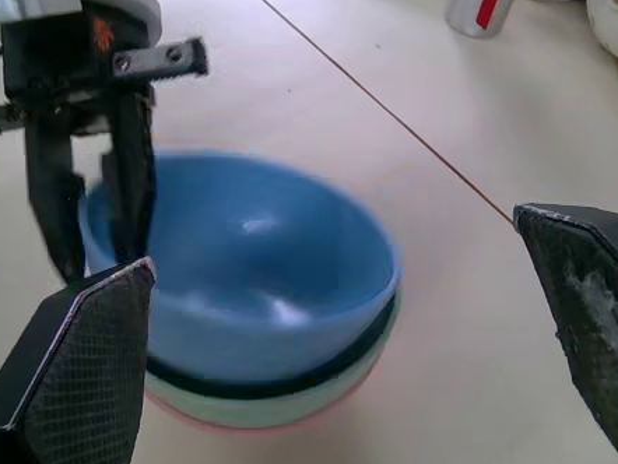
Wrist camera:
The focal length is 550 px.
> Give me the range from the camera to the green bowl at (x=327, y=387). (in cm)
20.3cm
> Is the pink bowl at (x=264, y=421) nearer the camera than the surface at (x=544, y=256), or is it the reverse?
The surface at (x=544, y=256)
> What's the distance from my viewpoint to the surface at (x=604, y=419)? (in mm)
78mm
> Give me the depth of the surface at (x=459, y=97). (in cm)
43.4cm
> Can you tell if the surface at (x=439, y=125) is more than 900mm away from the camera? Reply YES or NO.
NO
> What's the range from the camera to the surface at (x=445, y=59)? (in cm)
45.9cm
